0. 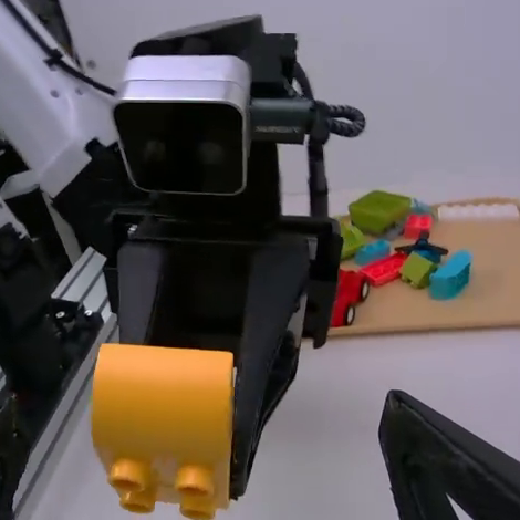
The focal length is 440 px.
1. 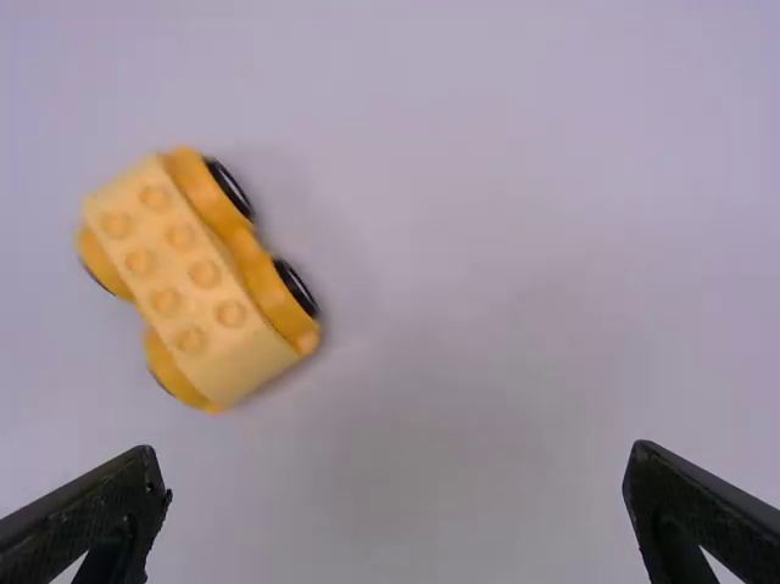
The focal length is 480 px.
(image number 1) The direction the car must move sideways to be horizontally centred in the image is right.
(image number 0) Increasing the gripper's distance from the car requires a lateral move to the left.
